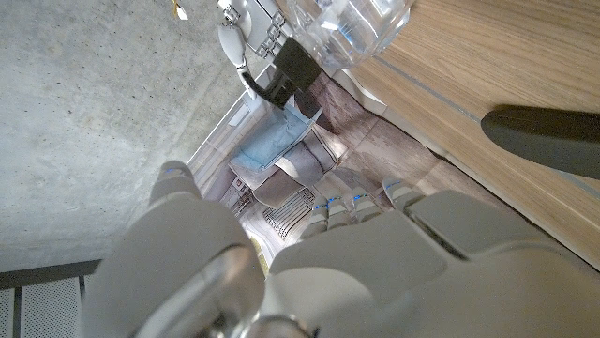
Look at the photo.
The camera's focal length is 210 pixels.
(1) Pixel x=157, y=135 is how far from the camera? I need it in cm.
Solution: 92.7 cm
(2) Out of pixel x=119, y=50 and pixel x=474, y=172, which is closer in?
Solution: pixel x=474, y=172
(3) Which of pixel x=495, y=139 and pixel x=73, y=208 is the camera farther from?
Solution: pixel x=73, y=208
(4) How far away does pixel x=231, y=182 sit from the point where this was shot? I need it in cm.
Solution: 93.3 cm
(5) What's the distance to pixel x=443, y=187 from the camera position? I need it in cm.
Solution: 57.2 cm
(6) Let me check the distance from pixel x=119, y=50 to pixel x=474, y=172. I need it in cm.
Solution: 111.1 cm
